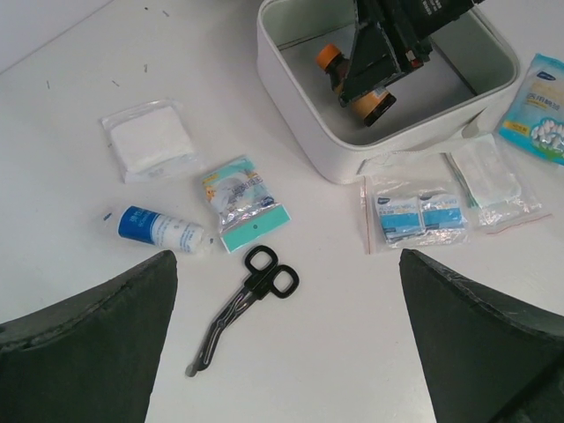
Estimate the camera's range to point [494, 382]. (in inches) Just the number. 3
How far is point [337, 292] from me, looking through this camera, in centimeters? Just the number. 40
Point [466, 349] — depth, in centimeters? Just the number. 9
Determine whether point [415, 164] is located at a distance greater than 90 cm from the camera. No.
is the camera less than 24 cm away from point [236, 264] No.
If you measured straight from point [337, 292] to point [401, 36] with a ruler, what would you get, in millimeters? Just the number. 262
